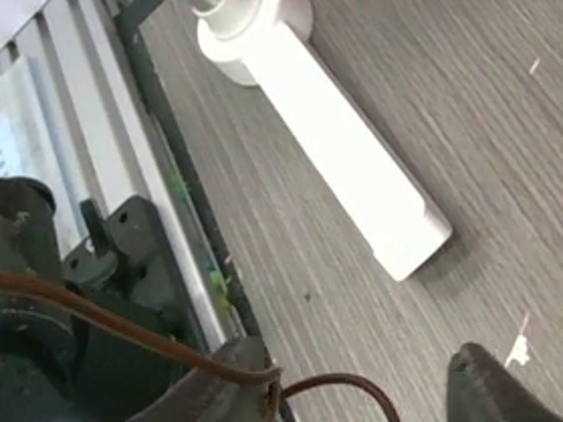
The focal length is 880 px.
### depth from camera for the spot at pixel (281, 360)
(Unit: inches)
15.5 in

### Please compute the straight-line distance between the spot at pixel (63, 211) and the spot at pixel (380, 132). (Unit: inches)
8.5 in

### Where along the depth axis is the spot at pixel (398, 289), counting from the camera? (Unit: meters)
0.364 m

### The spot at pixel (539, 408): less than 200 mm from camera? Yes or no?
Yes

